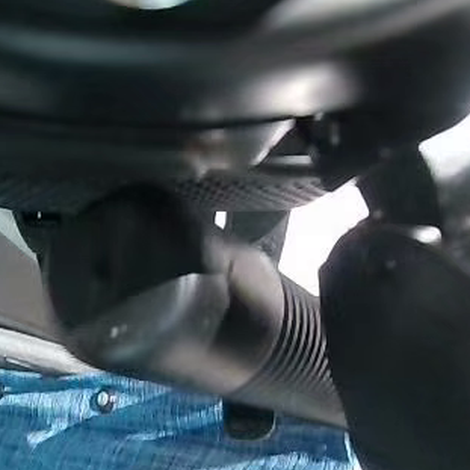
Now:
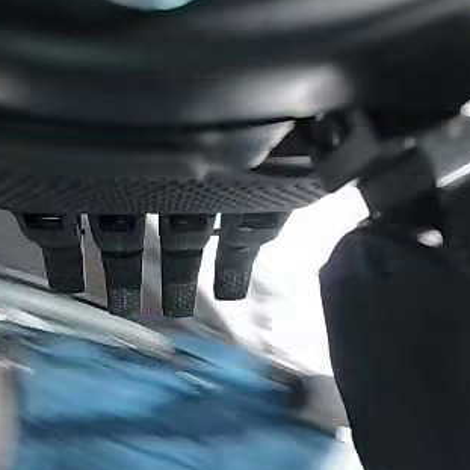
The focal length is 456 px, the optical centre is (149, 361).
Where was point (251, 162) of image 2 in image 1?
on the gripper
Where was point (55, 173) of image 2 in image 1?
on the gripper
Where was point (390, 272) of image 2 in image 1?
on the gripper
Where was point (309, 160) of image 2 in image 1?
on the gripper
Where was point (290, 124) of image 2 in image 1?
on the gripper
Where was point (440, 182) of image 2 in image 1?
on the gripper
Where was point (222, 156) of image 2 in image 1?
on the gripper
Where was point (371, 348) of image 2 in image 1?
on the gripper
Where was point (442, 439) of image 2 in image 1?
on the gripper
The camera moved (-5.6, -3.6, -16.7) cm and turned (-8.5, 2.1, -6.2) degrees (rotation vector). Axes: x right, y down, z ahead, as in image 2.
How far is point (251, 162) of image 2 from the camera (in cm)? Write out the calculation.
In image 1: it moves with the camera, so can't triangulate
Depth ≈ 6.2 cm
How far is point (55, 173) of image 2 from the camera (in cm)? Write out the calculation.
In image 1: it moves with the camera, so can't triangulate
Depth ≈ 6.7 cm
